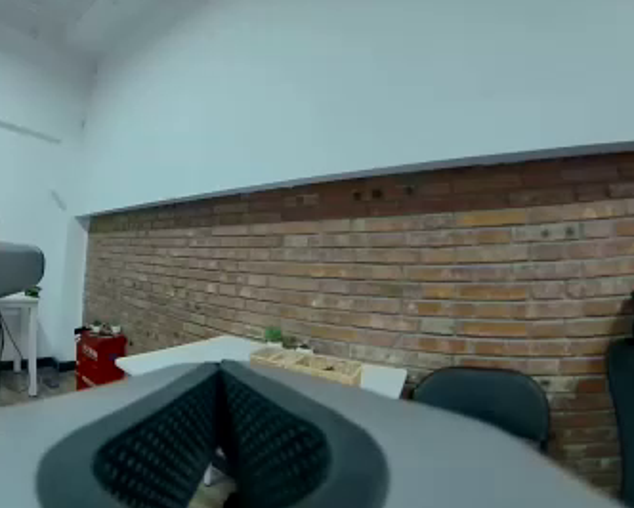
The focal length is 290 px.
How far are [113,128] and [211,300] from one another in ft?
5.123

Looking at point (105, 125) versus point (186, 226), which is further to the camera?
point (105, 125)

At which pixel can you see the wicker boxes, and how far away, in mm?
(306, 363), 854 mm

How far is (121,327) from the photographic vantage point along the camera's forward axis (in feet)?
5.452

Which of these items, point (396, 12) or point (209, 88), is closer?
point (396, 12)

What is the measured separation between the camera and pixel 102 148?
169.9cm

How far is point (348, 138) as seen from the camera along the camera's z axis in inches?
39.34

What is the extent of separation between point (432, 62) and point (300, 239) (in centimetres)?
82.1

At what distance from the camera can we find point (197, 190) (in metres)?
1.264

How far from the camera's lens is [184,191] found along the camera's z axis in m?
1.298

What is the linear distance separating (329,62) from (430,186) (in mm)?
613

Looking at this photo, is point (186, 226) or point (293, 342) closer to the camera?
point (293, 342)

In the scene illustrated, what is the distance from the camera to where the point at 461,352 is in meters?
0.965

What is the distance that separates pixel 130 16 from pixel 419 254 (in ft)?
8.939

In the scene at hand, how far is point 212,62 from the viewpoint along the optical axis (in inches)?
50.46

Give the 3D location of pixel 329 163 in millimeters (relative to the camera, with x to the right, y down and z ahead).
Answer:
(53, -320, 1023)

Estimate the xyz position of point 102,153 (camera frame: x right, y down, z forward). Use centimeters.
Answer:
(-160.6, -76.3, 169.3)

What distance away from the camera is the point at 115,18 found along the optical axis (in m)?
1.528
